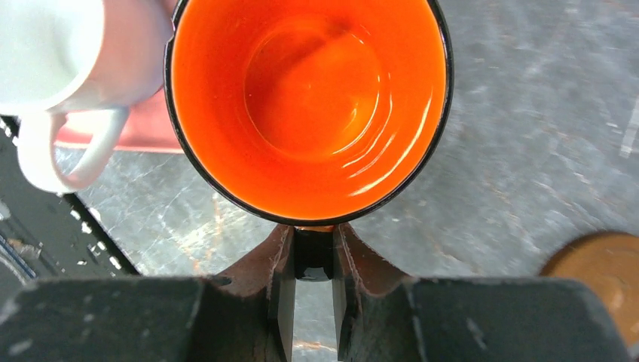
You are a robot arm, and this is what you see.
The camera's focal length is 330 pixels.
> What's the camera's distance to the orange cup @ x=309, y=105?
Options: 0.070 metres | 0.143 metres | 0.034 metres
0.143 metres
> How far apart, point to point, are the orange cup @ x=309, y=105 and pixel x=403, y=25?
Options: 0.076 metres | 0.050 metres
0.050 metres
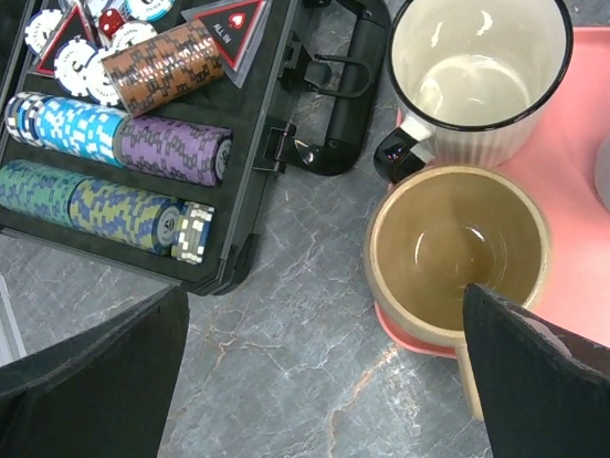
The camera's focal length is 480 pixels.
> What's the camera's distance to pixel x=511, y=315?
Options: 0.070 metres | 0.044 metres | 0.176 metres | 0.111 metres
0.111 metres
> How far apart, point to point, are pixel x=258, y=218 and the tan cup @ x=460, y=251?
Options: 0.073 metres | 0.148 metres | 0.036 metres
0.148 metres
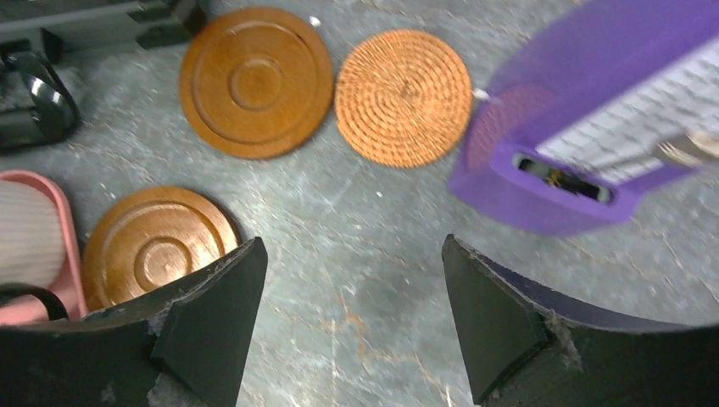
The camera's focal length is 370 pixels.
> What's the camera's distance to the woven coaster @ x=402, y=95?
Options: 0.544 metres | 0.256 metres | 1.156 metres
0.256 metres
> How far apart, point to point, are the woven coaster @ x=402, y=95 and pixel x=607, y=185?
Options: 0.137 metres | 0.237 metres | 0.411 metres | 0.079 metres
0.137 metres
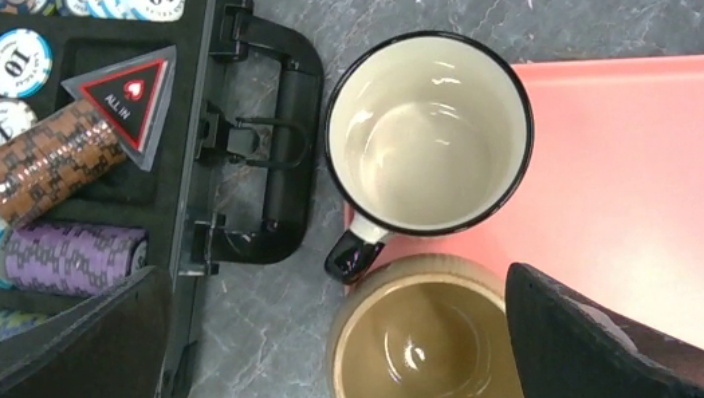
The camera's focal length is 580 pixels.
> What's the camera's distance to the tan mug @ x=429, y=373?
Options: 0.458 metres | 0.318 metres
0.318 metres
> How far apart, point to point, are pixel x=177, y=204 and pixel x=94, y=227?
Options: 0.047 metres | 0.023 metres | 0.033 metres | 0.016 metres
0.047 metres
